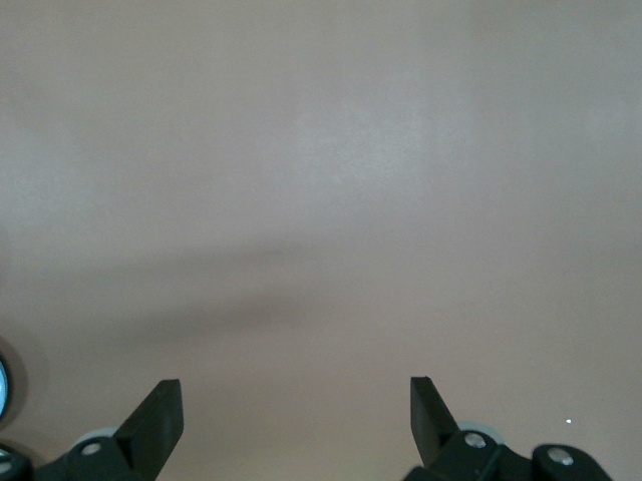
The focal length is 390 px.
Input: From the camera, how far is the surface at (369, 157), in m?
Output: That's 0.607 metres.
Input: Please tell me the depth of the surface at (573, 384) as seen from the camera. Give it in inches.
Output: I'd estimate 26.5 inches.
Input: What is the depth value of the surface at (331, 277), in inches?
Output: Roughly 24.8 inches.
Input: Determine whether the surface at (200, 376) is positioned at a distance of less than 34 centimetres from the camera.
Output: Nope.
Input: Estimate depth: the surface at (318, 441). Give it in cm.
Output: Depth: 66.8 centimetres.
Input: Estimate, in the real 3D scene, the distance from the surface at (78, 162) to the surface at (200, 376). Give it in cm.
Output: It comes to 38.9 centimetres.
